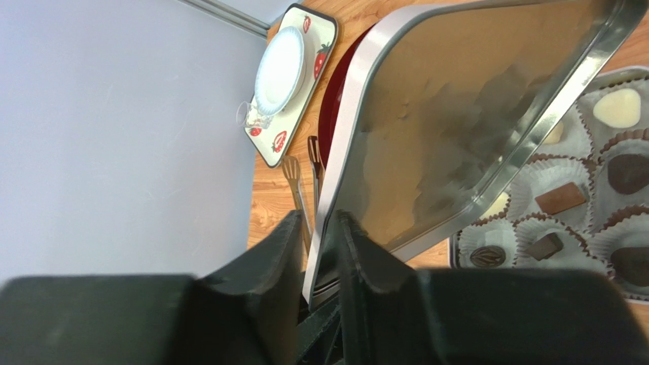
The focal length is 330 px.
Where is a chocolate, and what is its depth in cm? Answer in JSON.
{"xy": [627, 165], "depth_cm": 27.2}
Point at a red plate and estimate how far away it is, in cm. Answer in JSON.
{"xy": [330, 107], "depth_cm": 63.3}
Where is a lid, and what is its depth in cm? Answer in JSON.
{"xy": [469, 75], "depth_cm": 14.3}
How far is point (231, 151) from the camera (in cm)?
90.5
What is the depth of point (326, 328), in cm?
19.7
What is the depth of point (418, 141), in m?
0.15
